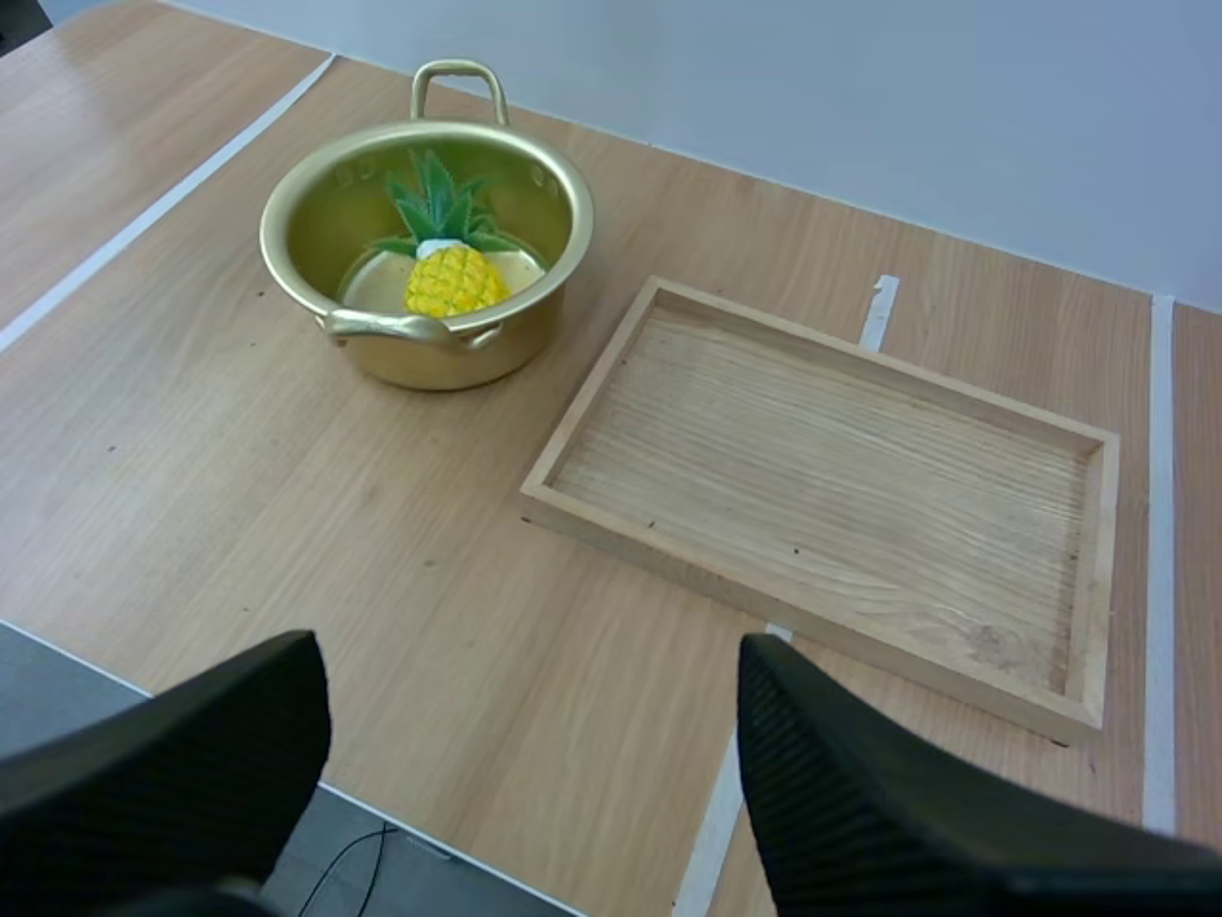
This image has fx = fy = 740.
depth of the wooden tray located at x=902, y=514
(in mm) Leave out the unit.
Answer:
359
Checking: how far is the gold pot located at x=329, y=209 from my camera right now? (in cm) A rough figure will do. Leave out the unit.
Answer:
41
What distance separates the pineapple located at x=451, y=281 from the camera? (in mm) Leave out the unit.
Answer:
364
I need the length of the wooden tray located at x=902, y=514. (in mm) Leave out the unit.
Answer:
259
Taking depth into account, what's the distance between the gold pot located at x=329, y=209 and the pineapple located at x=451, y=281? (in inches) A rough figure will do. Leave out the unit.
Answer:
4
